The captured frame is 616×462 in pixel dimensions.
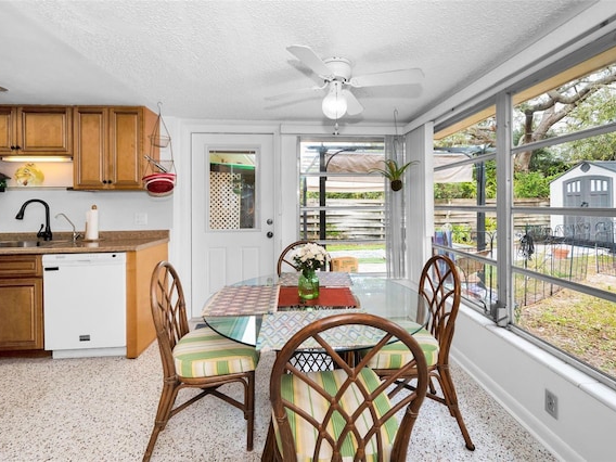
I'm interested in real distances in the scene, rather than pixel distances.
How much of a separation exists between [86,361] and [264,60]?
2.78 m

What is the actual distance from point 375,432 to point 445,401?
39.3 inches

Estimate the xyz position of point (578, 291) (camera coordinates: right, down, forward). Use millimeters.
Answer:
(1458, 324, 1803)

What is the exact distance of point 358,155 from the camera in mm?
3946

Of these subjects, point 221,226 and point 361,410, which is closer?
point 361,410

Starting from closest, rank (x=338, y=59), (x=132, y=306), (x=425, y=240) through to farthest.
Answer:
(x=338, y=59), (x=132, y=306), (x=425, y=240)

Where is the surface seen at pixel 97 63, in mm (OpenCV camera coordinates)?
(-1455, -1157, 2366)

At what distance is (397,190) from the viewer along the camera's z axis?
364 centimetres

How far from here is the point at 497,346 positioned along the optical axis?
2.24 meters

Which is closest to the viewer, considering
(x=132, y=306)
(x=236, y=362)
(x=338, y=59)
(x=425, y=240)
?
(x=236, y=362)

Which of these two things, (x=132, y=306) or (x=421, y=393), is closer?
(x=421, y=393)

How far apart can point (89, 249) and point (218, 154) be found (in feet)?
5.45

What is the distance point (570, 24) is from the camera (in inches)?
68.2

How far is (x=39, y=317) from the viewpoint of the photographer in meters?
2.83

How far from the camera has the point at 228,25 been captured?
1861mm

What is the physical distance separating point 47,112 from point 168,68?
5.25 feet

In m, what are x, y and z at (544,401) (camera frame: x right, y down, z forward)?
(1.28, 0.92, 1.81)

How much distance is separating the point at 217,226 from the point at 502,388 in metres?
3.04

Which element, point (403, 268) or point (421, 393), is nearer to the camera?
point (421, 393)

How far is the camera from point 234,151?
3.89 meters

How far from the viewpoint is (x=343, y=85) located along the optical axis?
7.15 ft

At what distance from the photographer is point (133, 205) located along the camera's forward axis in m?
3.59

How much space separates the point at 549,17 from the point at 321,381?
2.15 m
